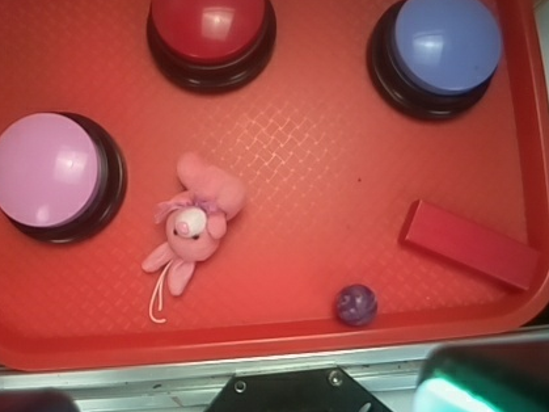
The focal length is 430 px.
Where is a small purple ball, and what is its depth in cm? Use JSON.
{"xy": [355, 305], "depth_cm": 27.2}
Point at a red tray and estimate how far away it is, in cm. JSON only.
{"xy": [291, 176], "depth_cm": 28.9}
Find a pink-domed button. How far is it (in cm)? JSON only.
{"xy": [53, 173], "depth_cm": 25.6}
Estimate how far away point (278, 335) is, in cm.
27.7
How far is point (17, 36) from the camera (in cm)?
29.1
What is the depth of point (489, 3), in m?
0.29
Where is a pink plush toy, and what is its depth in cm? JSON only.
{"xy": [194, 226], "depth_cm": 25.3}
